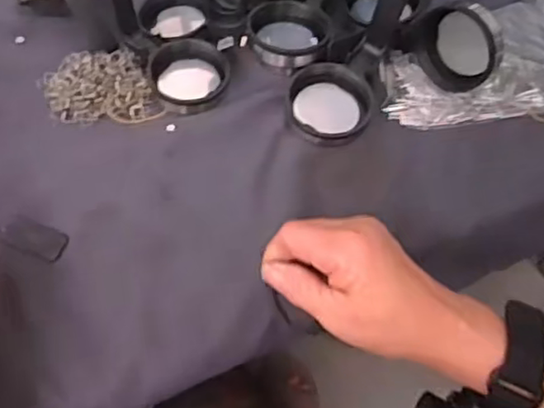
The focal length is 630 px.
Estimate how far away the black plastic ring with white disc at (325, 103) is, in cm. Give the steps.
Endpoints: (288, 103), (374, 103)
True span ≈ 7.1 cm
Span in pixels = 374 - 288 = 86 px
Depth = focal length × true span / span in pixels = 630 × 7.1 / 86 = 52.0 cm
